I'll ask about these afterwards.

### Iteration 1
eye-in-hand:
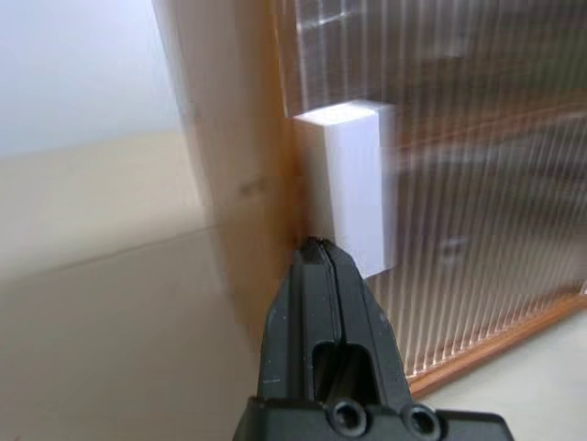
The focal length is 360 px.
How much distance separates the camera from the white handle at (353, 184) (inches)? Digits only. 3.8

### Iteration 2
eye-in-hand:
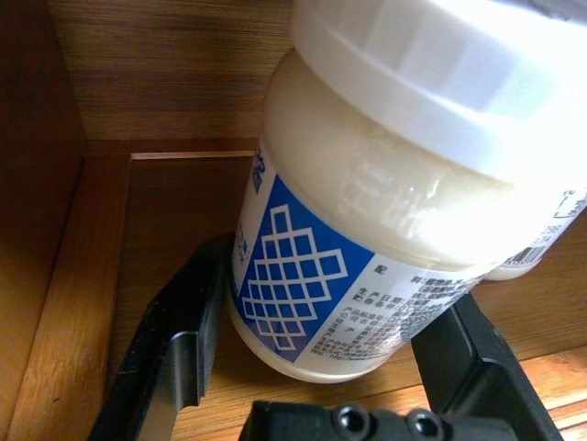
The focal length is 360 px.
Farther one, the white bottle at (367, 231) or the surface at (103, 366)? surface at (103, 366)
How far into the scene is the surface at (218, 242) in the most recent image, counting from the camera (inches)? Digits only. 3.8
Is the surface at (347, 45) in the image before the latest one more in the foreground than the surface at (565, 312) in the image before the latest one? Yes.
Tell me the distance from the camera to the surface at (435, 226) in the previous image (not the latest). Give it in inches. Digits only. 5.1
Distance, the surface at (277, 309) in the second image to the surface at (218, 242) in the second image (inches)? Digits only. 1.1
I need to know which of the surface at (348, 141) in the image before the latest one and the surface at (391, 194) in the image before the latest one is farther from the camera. surface at (391, 194) in the image before the latest one
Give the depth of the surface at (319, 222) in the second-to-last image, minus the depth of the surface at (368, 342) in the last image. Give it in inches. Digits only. 1.1
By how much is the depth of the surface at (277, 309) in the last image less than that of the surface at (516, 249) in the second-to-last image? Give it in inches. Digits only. 3.2
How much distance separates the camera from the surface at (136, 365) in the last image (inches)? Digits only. 2.5
